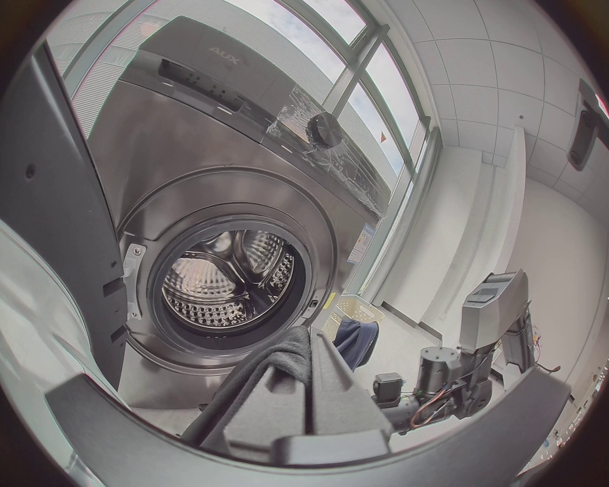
Q1. Which one is more in the foreground, point 417,135 or the drum @ 228,279?
A1. the drum @ 228,279

Q2. Depth of point 420,110 from the viewer?
A2. 152.9 centimeters

Q3. Which object, point 324,115 or point 356,335, has more distance to the camera?
A3. point 356,335

Q4. What's the range from the camera to point 304,240?
A4. 31.6 centimeters

Q5. Tell me how far into the scene point 366,268 sits, measured from the camera.
A5. 203.5 centimeters

